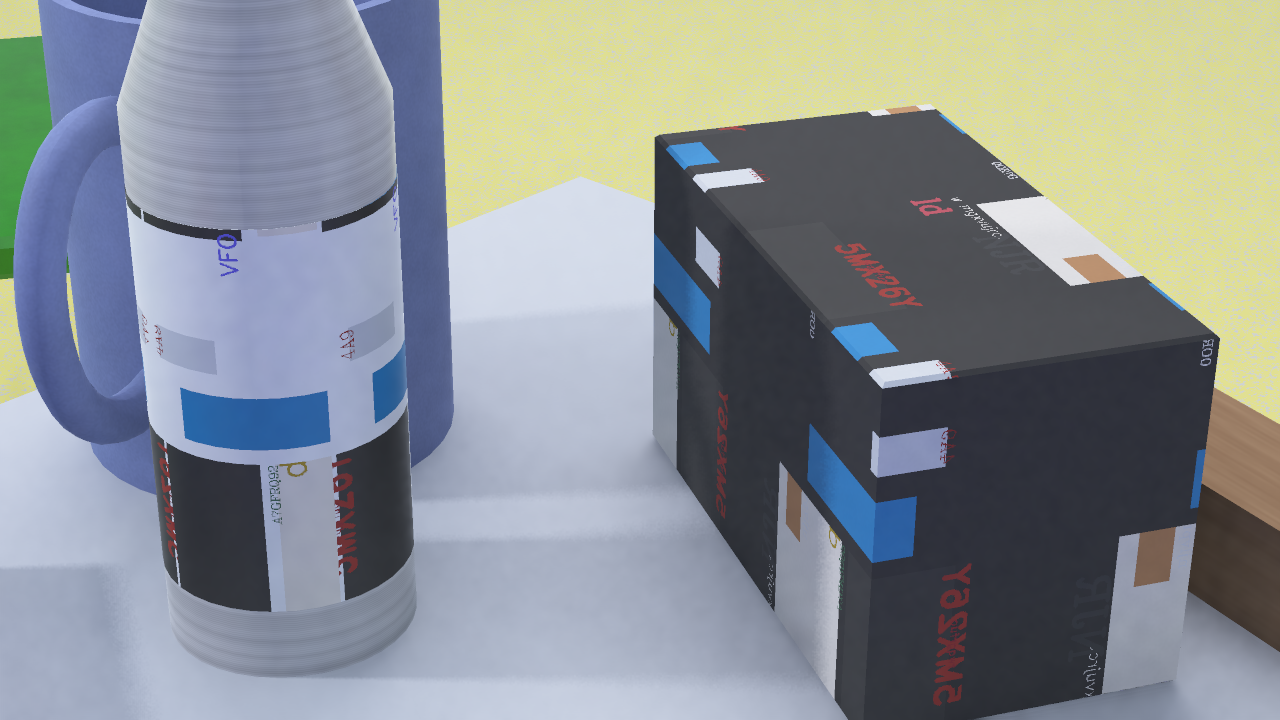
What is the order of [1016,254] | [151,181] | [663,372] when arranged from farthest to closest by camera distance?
[663,372] > [1016,254] > [151,181]

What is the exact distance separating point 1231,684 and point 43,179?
24.8 centimetres

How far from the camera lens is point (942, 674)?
0.42m

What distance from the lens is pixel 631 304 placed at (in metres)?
0.60

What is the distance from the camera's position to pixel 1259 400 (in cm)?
229.6

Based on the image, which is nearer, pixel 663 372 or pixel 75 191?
pixel 75 191

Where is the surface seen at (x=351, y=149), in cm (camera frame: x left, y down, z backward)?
(5.1, -3.7, -40.5)

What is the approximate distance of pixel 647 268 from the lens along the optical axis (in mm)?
616

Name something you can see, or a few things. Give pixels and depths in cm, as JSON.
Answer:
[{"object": "box", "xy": [927, 413], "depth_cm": 39.8}]

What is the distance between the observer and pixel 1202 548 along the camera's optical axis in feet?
1.53

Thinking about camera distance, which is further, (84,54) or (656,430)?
(656,430)

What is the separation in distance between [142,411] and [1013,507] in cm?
18.5

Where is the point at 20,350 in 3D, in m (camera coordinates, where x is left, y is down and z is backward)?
(0.639, -0.010, -2.386)

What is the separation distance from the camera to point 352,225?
0.41 m

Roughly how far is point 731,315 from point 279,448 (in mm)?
98

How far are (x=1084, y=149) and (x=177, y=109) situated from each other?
259.7 cm

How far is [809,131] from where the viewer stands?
500 millimetres

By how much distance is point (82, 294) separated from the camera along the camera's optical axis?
50.0cm
